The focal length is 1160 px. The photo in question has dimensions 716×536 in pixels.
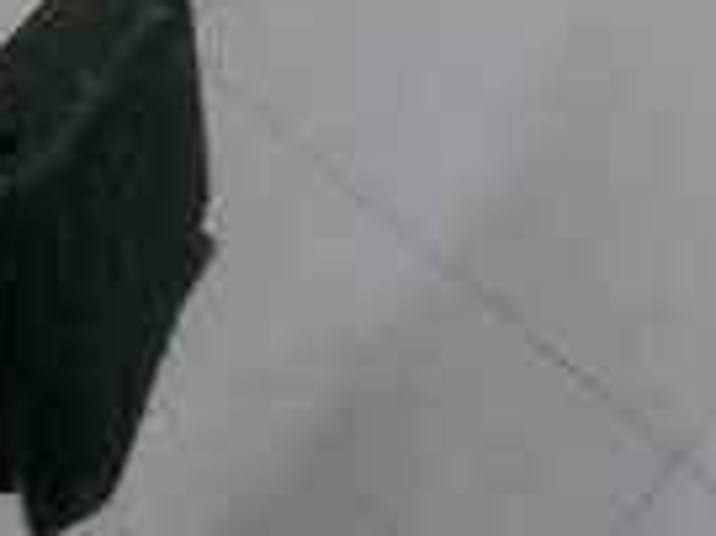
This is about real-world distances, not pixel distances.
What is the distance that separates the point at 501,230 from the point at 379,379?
26mm

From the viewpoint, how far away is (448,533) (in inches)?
5.56

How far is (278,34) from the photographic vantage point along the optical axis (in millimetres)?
169

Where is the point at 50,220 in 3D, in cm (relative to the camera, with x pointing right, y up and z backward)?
(-2.0, 0.3, -7.9)

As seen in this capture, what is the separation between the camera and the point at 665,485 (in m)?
0.14

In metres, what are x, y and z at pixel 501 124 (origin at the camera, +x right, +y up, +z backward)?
(0.021, 0.020, -0.161)

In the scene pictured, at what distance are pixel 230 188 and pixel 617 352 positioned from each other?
0.06m

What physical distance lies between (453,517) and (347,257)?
0.04m

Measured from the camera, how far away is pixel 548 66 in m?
0.16

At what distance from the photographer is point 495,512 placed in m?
0.14

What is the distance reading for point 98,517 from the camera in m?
0.14

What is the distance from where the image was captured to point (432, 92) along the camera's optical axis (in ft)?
0.54

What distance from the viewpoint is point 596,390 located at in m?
0.15

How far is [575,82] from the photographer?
0.16 meters

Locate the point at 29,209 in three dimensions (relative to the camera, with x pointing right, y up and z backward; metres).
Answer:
(-0.021, 0.004, -0.077)

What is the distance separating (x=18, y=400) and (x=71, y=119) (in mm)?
20
